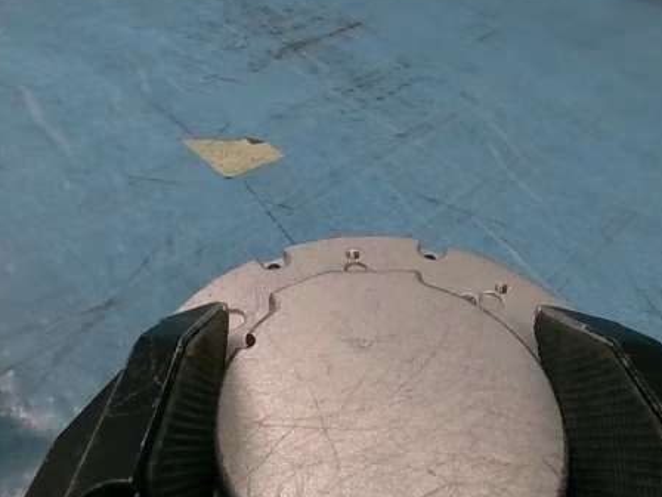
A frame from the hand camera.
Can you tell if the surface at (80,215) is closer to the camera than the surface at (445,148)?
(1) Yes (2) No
1
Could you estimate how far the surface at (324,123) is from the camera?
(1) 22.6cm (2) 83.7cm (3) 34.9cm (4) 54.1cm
1
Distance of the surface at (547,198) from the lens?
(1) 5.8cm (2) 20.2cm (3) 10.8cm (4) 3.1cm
2
